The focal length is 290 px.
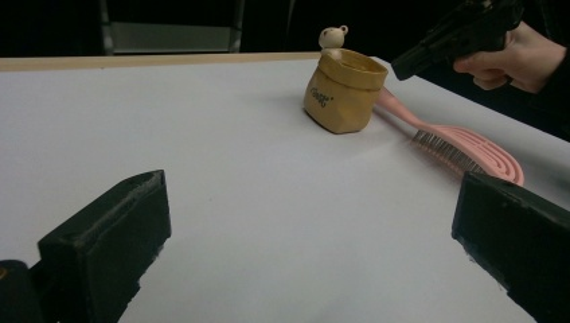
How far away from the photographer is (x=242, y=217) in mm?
210

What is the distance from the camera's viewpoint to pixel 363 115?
0.34 metres

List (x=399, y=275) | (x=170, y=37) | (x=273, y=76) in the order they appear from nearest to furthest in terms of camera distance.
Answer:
(x=399, y=275)
(x=273, y=76)
(x=170, y=37)

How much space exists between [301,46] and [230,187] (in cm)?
168.6

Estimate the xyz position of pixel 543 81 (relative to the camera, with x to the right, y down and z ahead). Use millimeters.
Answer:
(294, -91, 329)

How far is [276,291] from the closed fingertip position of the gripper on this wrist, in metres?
0.09

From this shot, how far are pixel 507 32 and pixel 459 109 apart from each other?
0.656ft

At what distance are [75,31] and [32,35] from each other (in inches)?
5.35

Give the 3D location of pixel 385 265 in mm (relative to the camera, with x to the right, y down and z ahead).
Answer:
(70, 72, 203)

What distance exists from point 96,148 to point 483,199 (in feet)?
0.85

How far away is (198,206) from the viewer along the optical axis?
0.687 feet

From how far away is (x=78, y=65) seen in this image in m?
0.34

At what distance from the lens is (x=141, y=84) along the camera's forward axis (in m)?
0.34

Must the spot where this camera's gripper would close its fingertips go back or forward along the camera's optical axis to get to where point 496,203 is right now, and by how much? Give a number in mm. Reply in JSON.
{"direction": "back", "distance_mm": 41}

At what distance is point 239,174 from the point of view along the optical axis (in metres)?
0.25

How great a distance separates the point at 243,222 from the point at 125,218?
0.14 meters

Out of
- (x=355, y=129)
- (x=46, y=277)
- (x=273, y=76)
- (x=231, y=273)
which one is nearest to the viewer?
(x=46, y=277)

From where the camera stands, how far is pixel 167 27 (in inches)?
61.03

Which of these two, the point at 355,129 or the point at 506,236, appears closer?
the point at 506,236

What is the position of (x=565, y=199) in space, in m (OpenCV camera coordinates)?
(0.325, 0.044, 0.336)

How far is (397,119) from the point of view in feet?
1.37

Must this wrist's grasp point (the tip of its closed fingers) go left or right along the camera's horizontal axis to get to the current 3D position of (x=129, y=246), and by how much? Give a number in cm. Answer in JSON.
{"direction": "left", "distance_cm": 4.6}

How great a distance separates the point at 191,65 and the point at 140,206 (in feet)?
1.25

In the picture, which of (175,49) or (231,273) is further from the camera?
(175,49)

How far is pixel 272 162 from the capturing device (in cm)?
27.1

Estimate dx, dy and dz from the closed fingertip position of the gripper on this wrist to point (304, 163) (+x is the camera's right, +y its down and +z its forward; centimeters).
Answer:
(0.9, -0.6, 16.7)

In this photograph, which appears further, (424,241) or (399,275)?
(424,241)
